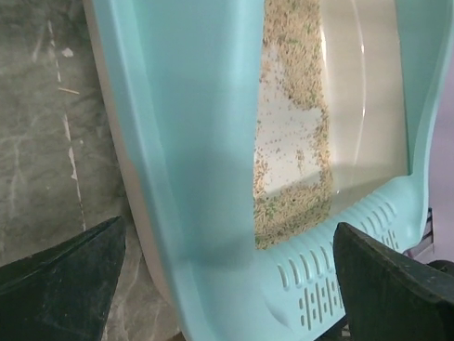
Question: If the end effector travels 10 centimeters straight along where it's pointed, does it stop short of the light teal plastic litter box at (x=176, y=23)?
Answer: No

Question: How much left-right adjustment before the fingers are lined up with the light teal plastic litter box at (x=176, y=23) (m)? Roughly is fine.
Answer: left 0.03

